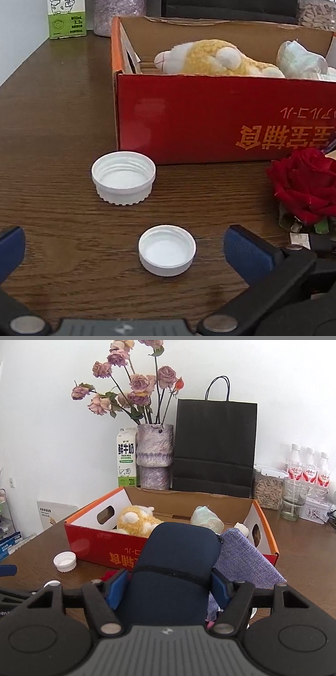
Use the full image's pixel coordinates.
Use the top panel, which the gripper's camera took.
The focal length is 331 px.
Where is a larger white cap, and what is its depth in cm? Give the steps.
Position in the image: (124, 177)
Edges: (91, 178), (155, 178)
Span in the image = 155 − 91 = 64 px
Actual span ≈ 4.1 cm
Depth = focal length × actual span / span in the image = 331 × 4.1 / 64 = 21.2 cm
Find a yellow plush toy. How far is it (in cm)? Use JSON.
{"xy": [221, 57], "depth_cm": 26.6}
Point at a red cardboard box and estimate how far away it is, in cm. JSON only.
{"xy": [216, 121], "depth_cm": 22.5}
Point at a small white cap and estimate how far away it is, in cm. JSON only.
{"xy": [166, 250], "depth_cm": 17.0}
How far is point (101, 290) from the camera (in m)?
0.16
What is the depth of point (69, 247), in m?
0.18
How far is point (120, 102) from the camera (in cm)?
21.6
